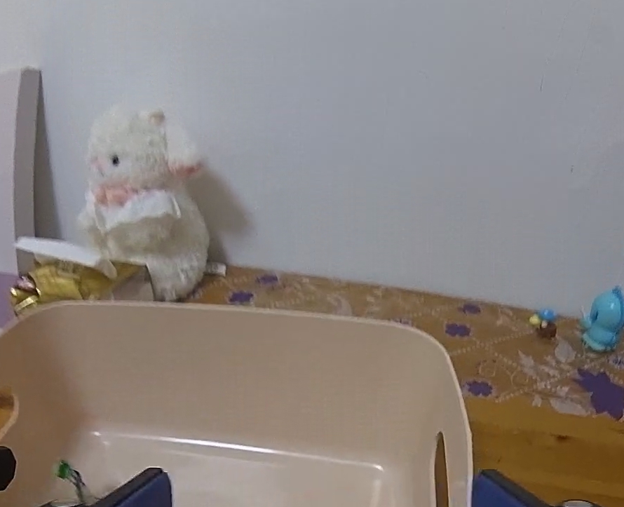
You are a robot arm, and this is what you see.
Query: Which lies at the greater depth: point (151, 367) or point (559, 293)?
Result: Point (559, 293).
Query: Which of these is closer to the viewer: point (596, 499) or point (269, 144)?
Result: Point (596, 499).
Query: If I'm looking through this camera, how far away is point (545, 69)?
Result: 51.5 cm.
Query: How far apart are point (151, 367) and point (559, 293) in real space, point to point?
Result: 48.5 cm.
Query: What's the distance to point (263, 461) from the camera position?
Result: 37.0 cm.
Query: Using depth, how far is point (353, 503) from point (545, 69)?
Result: 47.9 cm.
Query: the depth at point (353, 503)?
Result: 33.4 cm.
Query: how far point (596, 499) from point (269, 144)
Result: 51.8 cm.
